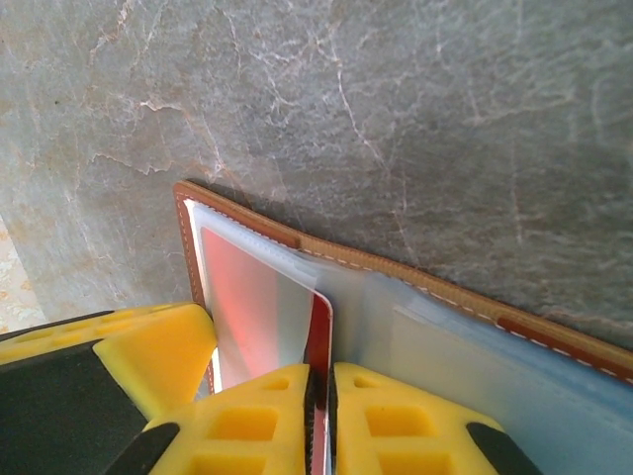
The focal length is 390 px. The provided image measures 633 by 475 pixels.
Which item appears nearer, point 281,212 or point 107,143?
point 281,212

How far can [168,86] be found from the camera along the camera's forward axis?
10.9cm

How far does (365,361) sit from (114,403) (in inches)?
2.64

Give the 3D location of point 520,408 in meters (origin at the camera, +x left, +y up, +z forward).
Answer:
(-0.032, -0.028, 0.062)

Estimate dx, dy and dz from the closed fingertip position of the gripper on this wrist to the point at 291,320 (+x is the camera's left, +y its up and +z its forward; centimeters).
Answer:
(0.8, 1.4, 0.3)

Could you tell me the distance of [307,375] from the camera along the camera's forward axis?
0.270 feet

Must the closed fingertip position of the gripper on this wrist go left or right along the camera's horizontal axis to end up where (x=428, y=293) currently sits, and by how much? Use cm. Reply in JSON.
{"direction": "right", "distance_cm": 2.0}

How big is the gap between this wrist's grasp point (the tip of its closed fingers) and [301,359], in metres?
0.008

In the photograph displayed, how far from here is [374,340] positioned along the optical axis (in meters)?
0.081

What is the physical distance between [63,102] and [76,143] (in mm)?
18

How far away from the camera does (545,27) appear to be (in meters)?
0.049

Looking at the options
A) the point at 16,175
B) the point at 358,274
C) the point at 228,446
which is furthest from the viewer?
the point at 16,175

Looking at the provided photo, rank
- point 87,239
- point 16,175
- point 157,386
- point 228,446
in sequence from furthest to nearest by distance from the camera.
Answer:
point 16,175 → point 87,239 → point 157,386 → point 228,446

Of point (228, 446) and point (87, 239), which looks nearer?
point (228, 446)

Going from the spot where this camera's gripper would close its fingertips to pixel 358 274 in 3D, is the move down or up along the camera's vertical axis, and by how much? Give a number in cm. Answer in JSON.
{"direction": "up", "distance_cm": 2.7}

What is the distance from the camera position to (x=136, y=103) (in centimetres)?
12.5

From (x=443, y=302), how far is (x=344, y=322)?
0.076 feet

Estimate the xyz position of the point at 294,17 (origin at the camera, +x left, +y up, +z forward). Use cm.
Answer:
(0.5, 4.1, 7.3)

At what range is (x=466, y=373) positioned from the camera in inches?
2.65

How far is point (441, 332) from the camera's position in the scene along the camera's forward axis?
2.71 inches

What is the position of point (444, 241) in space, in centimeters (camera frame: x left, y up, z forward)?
(-2.2, -0.1, 6.9)

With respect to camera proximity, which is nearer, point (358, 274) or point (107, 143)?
point (358, 274)

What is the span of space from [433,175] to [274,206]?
0.144 feet

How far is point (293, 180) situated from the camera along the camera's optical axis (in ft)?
0.293

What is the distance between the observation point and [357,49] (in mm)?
67

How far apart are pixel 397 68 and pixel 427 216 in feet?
0.084

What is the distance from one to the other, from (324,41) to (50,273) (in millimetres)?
351
